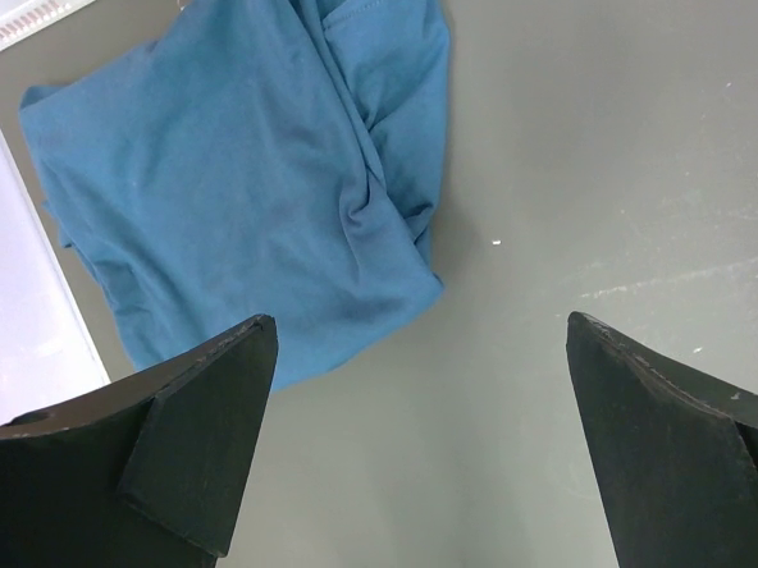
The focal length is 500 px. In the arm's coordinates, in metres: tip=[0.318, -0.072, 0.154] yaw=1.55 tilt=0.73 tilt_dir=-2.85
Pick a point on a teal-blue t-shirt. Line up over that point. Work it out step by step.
Teal-blue t-shirt: pixel (245, 172)
Spot straight below the gripper: (487, 251)
Gap right in the image ≈ -0.132 m
Gap up in the image ≈ 0.044 m
Image right, in the arm's axes = (cos(yaw), sin(yaw)) = (cos(1.55), sin(1.55)) = (0.021, 1.000)
Image up, in the arm's axes = (-sin(yaw), cos(yaw)) = (-1.000, 0.021)
Move = gap right * image right + gap up * image up = -0.132 * (0.021, 1.000) + 0.044 * (-1.000, 0.021) = (-0.047, -0.131) m
Target = tip + move = (0.318, -0.072) + (-0.047, -0.131) = (0.271, -0.203) m
Distance to move = sqrt((-0.047)^2 + (-0.131)^2) = 0.139 m
Lined up already (within 0.02 m)? 0.139 >= 0.02, so no
